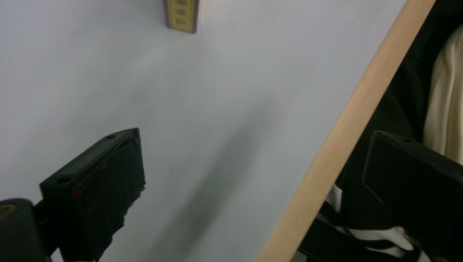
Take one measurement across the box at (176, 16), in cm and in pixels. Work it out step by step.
Actual size ~ 2.3 cm
Opposite edges: (165, 16), (197, 16)
Apparent size = 197 - 165 = 32 px
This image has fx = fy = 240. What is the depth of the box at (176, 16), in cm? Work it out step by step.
Depth = focal length * actual size / apparent size = 240 * 2.3 / 32 = 17.2 cm
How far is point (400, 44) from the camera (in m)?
0.217
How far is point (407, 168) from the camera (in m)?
0.073
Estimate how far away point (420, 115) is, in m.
0.239
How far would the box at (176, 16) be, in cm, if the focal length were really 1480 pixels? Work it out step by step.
Depth = focal length * actual size / apparent size = 1480 * 2.3 / 32 = 106.4 cm
